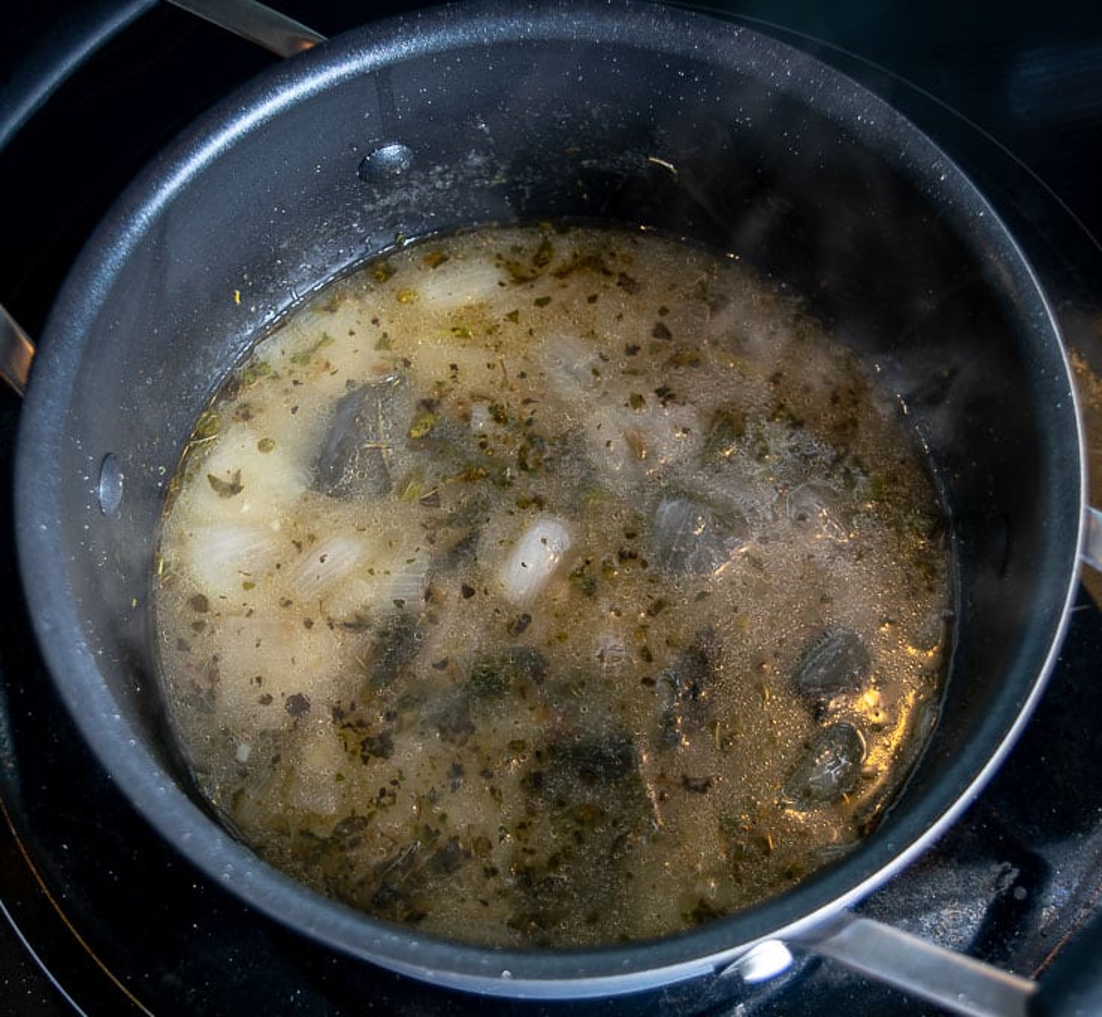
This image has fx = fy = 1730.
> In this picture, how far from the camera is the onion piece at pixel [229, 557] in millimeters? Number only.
443
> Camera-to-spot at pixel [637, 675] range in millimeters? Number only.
425
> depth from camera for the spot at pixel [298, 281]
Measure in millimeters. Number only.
477
